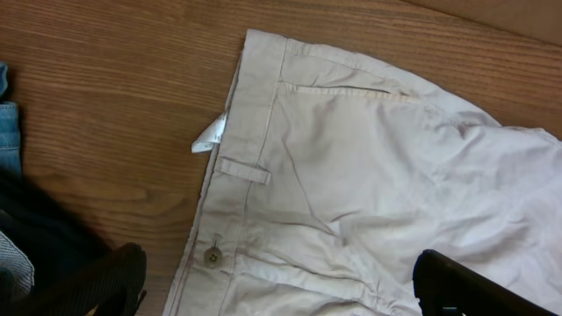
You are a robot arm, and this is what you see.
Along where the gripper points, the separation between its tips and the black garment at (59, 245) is 116 mm.
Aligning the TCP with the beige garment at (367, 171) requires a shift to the right.
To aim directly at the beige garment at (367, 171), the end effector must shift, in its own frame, down.
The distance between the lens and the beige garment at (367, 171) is 306 mm.
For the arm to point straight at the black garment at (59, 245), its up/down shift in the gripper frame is 104 mm down.
